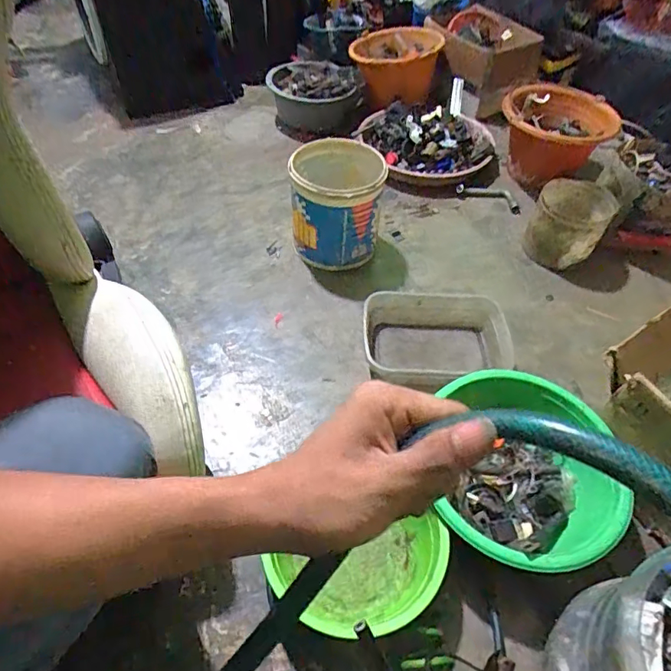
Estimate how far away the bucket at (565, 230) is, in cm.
101.9
